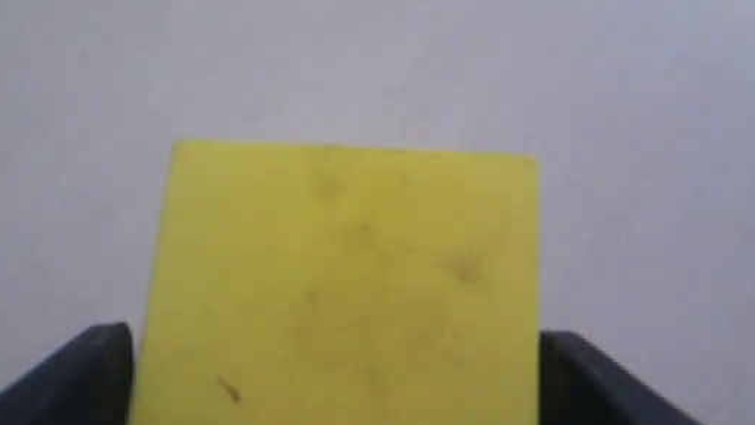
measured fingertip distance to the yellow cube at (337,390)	2.1 cm
